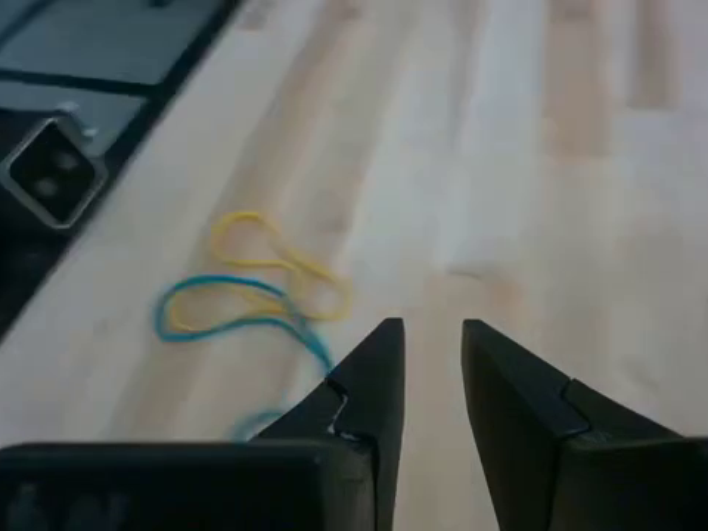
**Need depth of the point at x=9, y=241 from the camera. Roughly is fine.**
27 centimeters from the camera.

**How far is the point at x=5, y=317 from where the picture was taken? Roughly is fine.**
That's 24 centimeters.

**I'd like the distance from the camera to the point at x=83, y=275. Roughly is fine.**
Depth: 25 centimeters.

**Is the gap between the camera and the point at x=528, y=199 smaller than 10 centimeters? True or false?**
False.

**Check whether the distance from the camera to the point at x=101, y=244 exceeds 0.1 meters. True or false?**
True.

